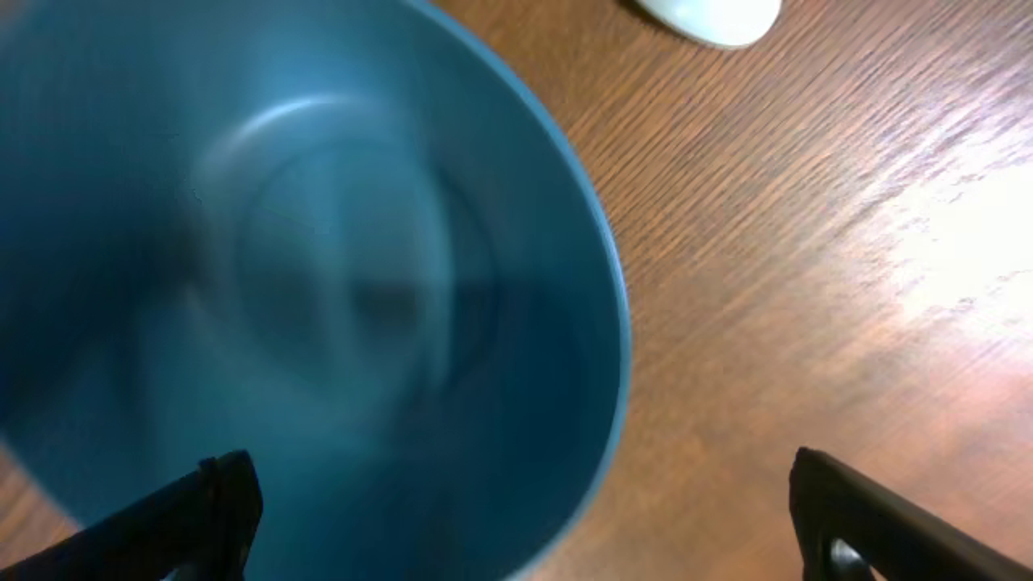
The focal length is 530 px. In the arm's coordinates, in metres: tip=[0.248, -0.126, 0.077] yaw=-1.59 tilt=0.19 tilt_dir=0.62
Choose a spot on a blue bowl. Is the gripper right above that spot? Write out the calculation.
Blue bowl: pixel (313, 284)
Where the gripper would land: (539, 336)
Offset right in the image ~ -0.081 m
Offset up in the image ~ 0.009 m
Image right, in the arm's axes = (cos(yaw), sin(yaw)) = (cos(-1.59), sin(-1.59)) = (-0.019, -1.000)
Image up, in the arm's axes = (-sin(yaw), cos(yaw)) = (1.000, -0.019)
Move = offset right * image right + offset up * image up = -0.081 * (-0.019, -1.000) + 0.009 * (1.000, -0.019) = (0.011, 0.081) m
New position = tip + move = (0.248, -0.126) + (0.011, 0.081) = (0.259, -0.045) m
Distance to move = sqrt(0.011**2 + 0.081**2) = 0.082 m
Lined up (within 0.02 m)? 0.082 >= 0.02, so no
